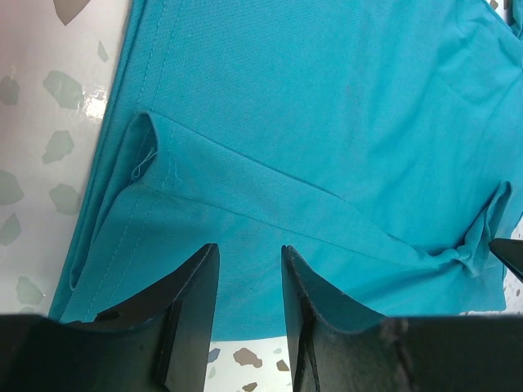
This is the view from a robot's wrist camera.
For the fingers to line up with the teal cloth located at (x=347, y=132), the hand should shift 7 centimeters to the right.
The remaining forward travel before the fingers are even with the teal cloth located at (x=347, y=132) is 12 centimeters.
